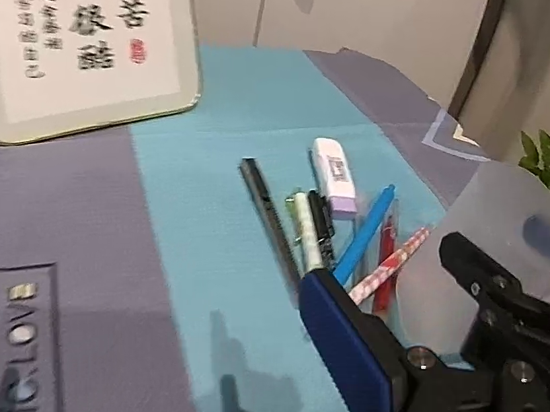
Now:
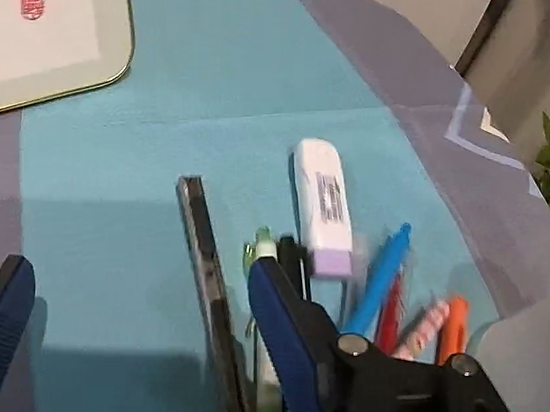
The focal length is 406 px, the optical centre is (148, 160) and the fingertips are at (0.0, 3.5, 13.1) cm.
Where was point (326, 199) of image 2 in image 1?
[335, 170]
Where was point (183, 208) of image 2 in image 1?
[245, 175]
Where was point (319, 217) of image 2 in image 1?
[331, 179]
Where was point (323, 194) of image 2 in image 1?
[333, 167]
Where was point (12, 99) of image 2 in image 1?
[122, 116]
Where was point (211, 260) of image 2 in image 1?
[267, 202]
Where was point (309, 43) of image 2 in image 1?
[318, 86]
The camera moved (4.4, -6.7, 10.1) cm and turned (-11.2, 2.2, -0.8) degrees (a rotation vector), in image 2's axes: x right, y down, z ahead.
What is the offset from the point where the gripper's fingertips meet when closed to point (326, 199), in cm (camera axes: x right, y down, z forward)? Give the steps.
Match in image 1: (335, 170)
Lens distortion: significant, but it mostly cancels in the depth
Corrected for the turn = (335, 170) rotated by (11.2, -2.2, 0.8) degrees = (319, 93)
Disparity in y = 93 − 199 = -106 px
Pixels from centre = 93 − 160 = -67 px
Depth = (focal length × move down − pixels from centre × move ahead) ÷ disparity = (406 × (-6.7) − (-67) × 10.1) ÷ (-106) = (-2720.2 − (-676.7)) ÷ (-106) = -2043.5 ÷ (-106) = 19.3 cm
Right of the camera ≈ 9.1 cm
Down from the camera ≈ 2.0 cm
Offset = (right, down, depth) − fingertips = (9.1, 2.0, 19.3) − (0.0, 3.5, 13.1) = (9.1, -1.5, 6.2) cm
Would closing now pinch that exact spot? no
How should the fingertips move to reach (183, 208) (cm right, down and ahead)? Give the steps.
Match in image 1: (245, 175)
Lens distortion: small
Corrected for the turn = (245, 175) rotated by (11.2, -2.2, 0.8) degrees = (230, 97)
Disparity in y = 97 − 208 = -111 px
Pixels from centre = 97 − 160 = -63 px
Depth = (focal length × move down − pixels from centre × move ahead) ÷ disparity = (406 × (-6.7) − (-63) × 10.1) ÷ (-111) = (-2720.2 − (-636.3)) ÷ (-111) = -2083.9 ÷ (-111) = 18.8 cm
Right of the camera = (x − centre x) × depth ÷ focal length = (183 − 148) × 18.8 ÷ 406 = 1.6 cm
Down from the camera = (y − centre y) × depth ÷ focal length = (208 − 160) × 18.8 ÷ 406 = 2.2 cm
Offset = (right, down, depth) − fingertips = (1.6, 2.2, 18.8) − (0.0, 3.5, 13.1) = (1.6, -1.3, 5.7) cm
Would closing now pinch that exact spot? no
